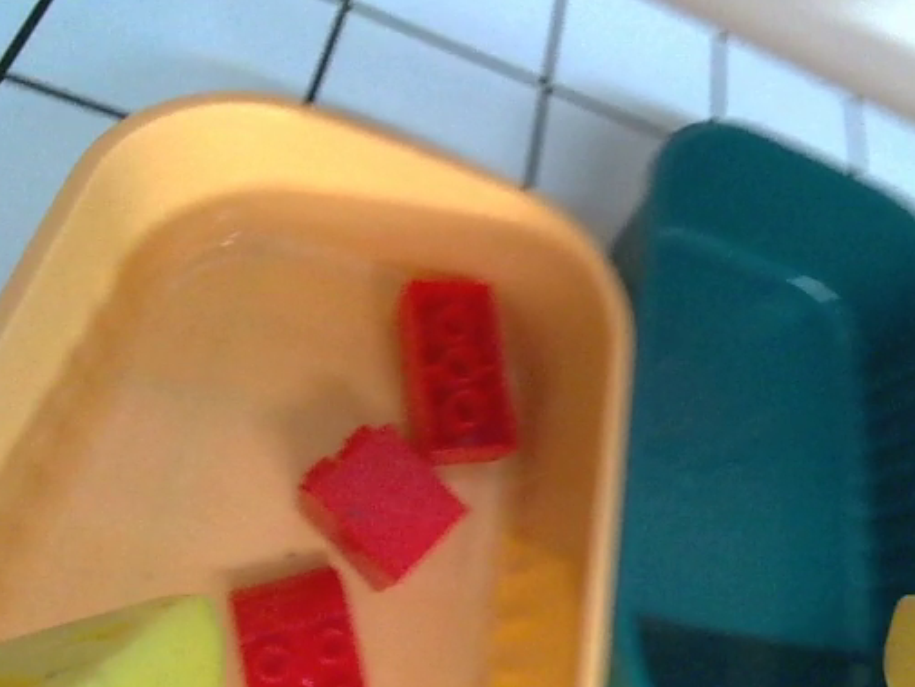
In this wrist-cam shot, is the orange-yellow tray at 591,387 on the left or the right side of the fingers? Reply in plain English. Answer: In the photo, the orange-yellow tray at 591,387 is found to the right of the gripper.
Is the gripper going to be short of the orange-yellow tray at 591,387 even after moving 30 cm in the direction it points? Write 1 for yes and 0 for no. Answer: 0
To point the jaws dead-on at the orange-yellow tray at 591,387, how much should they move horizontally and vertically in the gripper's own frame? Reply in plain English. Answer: To center the orange-yellow tray at 591,387 on the tool axis, the gripper moves 1.4 cm right and 3.6 cm down.
